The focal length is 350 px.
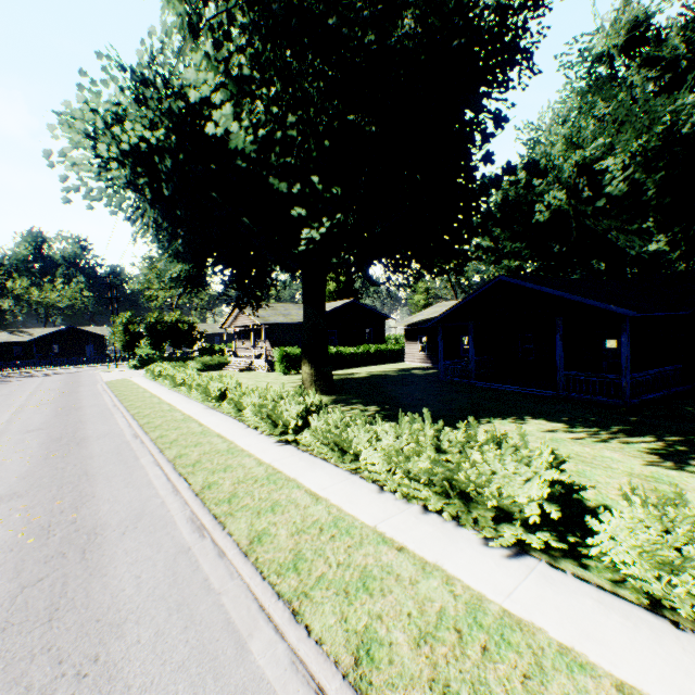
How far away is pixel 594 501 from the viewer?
656cm

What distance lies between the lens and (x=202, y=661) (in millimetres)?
3705

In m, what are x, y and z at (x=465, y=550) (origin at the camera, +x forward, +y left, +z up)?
(5.17, -1.75, -3.01)

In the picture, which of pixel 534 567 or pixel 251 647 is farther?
pixel 534 567

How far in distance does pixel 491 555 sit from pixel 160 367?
28476mm

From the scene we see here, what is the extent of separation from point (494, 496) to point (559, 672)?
7.02 feet

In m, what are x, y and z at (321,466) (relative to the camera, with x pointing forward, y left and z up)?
(8.66, 0.64, -2.96)

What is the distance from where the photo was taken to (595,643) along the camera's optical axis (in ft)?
11.8

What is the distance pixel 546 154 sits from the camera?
1168 inches

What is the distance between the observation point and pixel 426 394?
1769cm

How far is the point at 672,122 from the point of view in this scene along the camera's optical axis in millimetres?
18531

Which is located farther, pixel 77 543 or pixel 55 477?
pixel 55 477

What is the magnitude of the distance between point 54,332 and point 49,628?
7234 centimetres

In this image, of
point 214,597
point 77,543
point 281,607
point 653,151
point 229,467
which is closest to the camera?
point 281,607

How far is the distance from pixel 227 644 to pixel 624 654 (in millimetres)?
4138

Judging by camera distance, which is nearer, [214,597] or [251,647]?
[251,647]

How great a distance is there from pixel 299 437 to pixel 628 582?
313 inches

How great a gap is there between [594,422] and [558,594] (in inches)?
361

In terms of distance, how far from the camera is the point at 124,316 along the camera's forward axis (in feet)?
141

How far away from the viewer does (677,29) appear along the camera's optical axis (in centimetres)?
2255

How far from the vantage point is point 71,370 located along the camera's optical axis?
45000mm

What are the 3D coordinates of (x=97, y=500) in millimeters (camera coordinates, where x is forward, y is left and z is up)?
(7633, 5498, -3351)

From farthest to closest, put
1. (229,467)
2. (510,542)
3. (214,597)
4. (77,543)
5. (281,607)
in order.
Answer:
(229,467)
(77,543)
(510,542)
(214,597)
(281,607)
